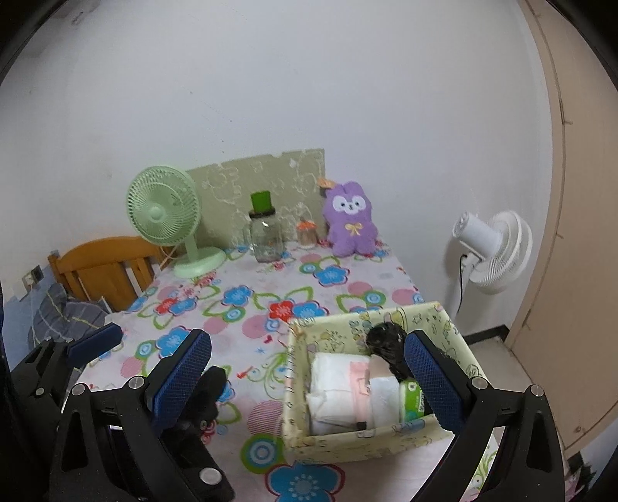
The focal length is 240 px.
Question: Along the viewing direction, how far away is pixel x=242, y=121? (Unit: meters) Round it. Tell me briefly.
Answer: 0.59m.

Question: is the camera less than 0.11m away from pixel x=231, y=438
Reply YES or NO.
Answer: NO.

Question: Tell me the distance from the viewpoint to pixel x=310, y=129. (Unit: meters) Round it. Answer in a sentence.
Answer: I'd say 0.61m.

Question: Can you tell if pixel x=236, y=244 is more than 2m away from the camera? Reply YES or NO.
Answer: NO.

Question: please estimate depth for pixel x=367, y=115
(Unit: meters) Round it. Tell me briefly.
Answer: About 0.59m from the camera.

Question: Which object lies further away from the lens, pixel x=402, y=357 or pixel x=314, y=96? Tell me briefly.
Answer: Looks like pixel x=314, y=96.

